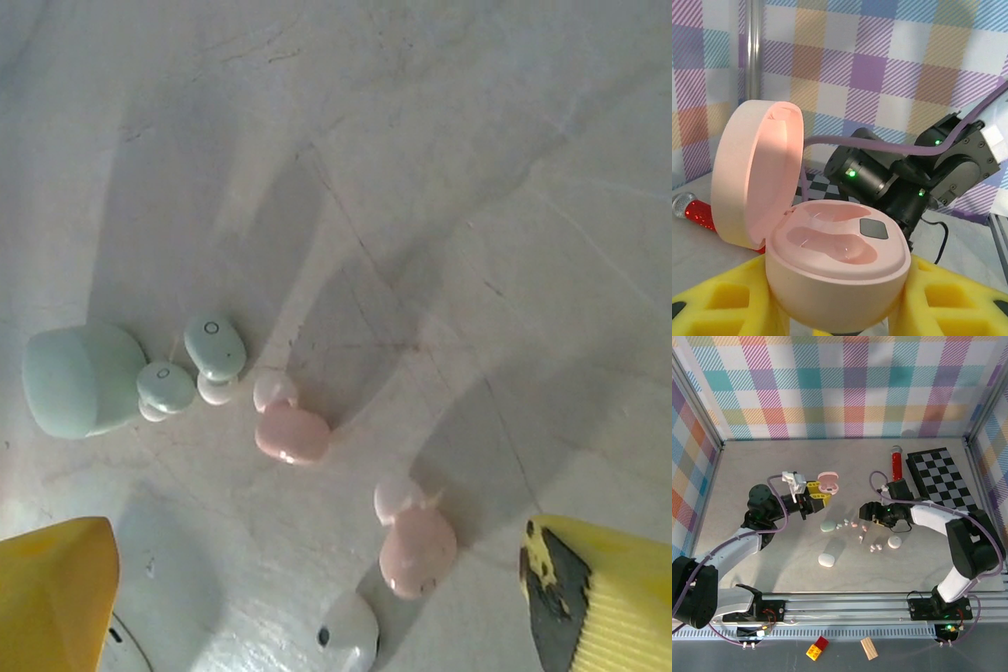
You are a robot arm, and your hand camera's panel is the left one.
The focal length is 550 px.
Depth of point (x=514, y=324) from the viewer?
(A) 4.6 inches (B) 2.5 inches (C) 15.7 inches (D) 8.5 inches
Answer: A
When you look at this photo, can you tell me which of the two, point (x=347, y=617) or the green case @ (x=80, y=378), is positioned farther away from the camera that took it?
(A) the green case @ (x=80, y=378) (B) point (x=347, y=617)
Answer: A
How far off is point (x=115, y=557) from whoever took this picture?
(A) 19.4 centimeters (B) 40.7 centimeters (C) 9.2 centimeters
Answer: C
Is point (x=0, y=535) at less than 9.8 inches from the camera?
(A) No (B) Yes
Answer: A
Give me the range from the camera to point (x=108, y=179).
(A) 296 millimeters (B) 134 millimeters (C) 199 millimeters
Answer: C
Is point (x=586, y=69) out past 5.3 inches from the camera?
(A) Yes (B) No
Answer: B
